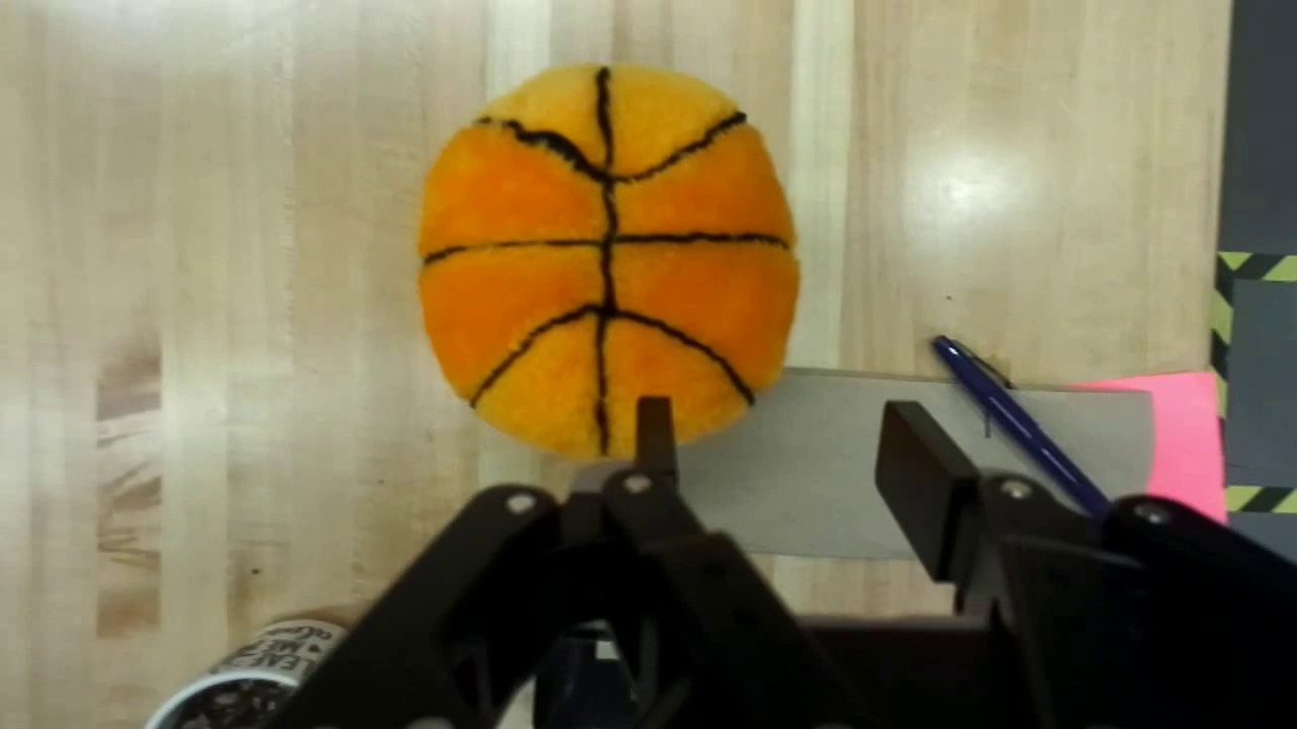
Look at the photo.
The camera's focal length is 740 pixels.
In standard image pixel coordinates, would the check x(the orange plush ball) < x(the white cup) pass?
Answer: no
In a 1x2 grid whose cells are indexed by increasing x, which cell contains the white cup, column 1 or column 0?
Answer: column 0
